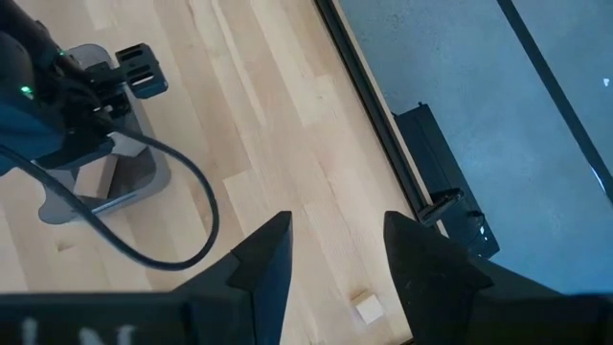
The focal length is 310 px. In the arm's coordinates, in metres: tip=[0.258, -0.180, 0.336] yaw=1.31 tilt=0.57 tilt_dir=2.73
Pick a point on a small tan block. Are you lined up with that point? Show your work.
Small tan block: at (367, 305)
Going straight down, the gripper lands at: (290, 232)
Gap right in the image ≈ 0.109 m
Gap up in the image ≈ -0.100 m
Image right, in the arm's axes = (cos(yaw), sin(yaw)) = (cos(1.31), sin(1.31)) = (0.258, 0.966)
Image up, in the arm's axes = (-sin(yaw), cos(yaw)) = (-0.966, 0.258)
Move = gap right × image right + gap up × image up = 0.109 × (0.258, 0.966) + (-0.100) × (-0.966, 0.258) = (0.125, 0.079) m
New position = tip + move = (0.258, -0.180) + (0.125, 0.079) = (0.383, -0.101) m
Length of the move = √(0.125² + 0.079²) = 0.148 m
Lined up (within 0.02 m)? 0.148 ≥ 0.02, so no
